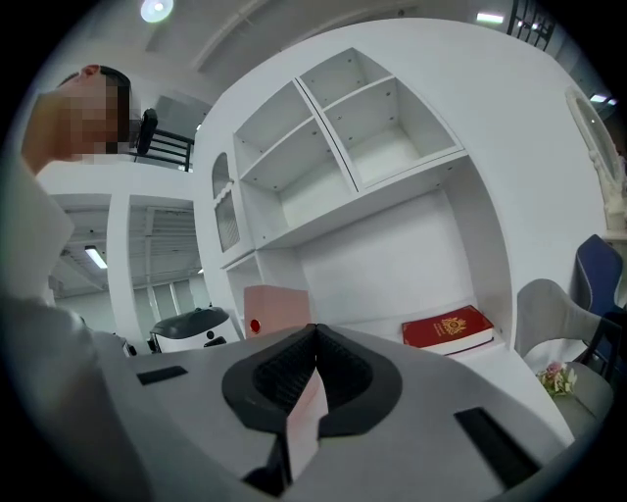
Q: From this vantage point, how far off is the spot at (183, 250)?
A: 291 centimetres.
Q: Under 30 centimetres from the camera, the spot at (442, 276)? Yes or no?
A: No.
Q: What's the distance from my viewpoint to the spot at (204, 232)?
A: 127 centimetres.
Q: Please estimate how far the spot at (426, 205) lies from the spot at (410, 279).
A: 29 centimetres.
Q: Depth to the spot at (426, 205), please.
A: 46 centimetres.
